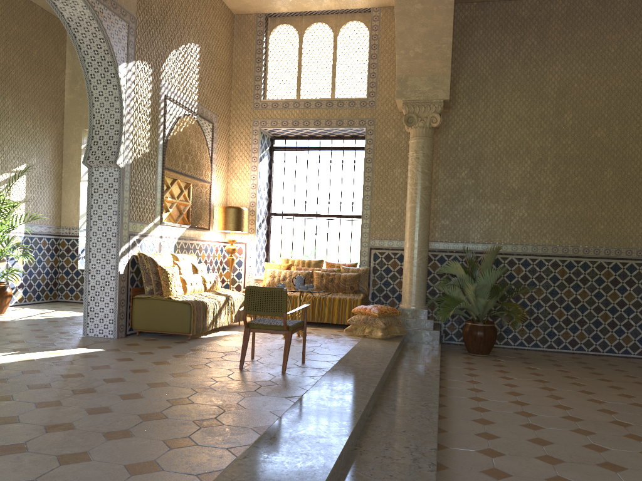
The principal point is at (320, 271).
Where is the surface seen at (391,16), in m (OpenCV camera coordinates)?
(1.76, -6.38, 13.87)

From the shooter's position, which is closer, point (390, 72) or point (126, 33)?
point (126, 33)

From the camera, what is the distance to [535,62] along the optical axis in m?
13.2

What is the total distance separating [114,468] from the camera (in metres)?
4.22

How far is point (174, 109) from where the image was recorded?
11.8 metres

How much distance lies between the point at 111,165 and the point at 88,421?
19.3 feet

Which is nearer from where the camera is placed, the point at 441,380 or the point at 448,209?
the point at 441,380

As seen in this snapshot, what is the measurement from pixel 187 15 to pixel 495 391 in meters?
10.0

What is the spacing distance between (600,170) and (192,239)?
31.6 feet

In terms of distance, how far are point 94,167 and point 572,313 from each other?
428 inches

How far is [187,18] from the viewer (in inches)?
480

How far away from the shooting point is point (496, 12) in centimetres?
1332

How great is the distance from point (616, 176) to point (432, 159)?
425 centimetres

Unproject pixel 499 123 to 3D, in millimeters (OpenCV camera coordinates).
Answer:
(4294, -3576, 13363)

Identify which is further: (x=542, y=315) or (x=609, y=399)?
(x=542, y=315)

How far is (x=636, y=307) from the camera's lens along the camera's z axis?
12.8 metres

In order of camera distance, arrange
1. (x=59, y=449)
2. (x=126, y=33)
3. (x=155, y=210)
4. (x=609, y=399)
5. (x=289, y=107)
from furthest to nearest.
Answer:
(x=289, y=107)
(x=155, y=210)
(x=126, y=33)
(x=609, y=399)
(x=59, y=449)

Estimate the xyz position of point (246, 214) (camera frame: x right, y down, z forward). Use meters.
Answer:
(-1.87, -1.43, 13.96)

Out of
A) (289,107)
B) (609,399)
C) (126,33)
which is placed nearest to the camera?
(609,399)

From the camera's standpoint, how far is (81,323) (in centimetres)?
1190

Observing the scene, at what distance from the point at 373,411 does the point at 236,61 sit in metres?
11.2

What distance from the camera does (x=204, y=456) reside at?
454 centimetres

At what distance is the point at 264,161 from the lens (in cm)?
1517
